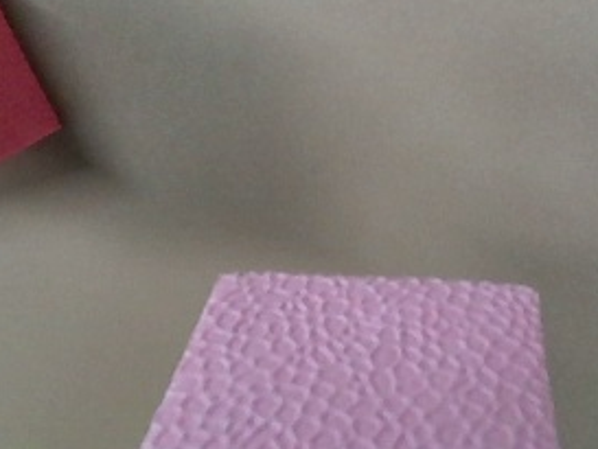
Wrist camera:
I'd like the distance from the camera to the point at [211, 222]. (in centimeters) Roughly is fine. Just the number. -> 29
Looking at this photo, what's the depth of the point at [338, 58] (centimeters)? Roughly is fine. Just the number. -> 26
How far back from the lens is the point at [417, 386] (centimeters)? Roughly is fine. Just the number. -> 13
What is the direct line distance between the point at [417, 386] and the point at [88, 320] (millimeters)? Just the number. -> 208
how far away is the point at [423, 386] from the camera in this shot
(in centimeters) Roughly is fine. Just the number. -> 13
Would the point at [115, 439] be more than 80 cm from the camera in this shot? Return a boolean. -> false
